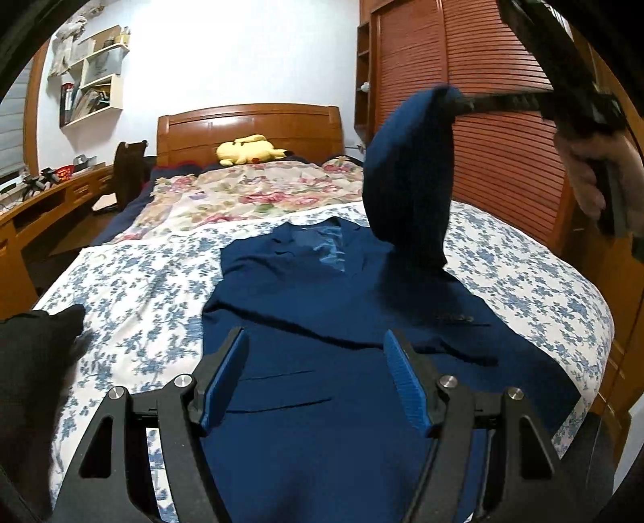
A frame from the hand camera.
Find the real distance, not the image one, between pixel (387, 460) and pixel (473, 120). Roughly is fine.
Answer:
1.18 meters
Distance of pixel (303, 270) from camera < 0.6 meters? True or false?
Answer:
True
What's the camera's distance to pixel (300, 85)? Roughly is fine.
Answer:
1.56 meters
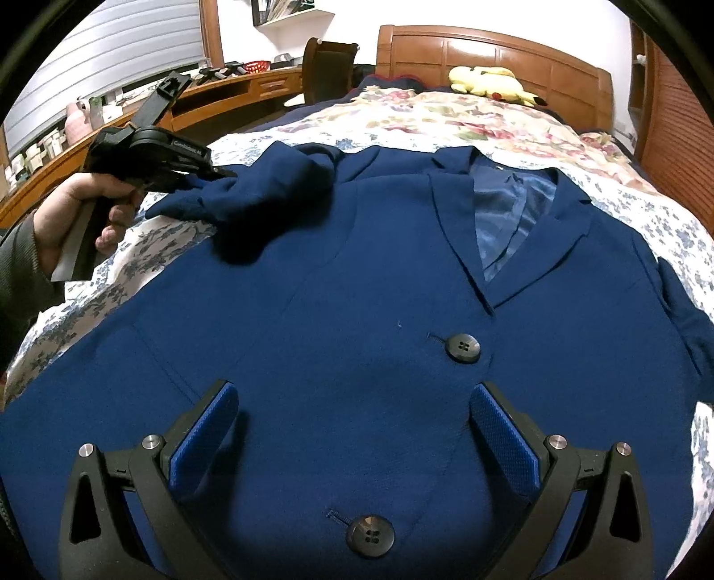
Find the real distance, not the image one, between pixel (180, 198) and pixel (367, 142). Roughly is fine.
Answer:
0.33 meters
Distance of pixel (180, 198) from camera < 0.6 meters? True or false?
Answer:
True
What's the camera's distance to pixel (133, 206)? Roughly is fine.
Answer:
0.17 meters
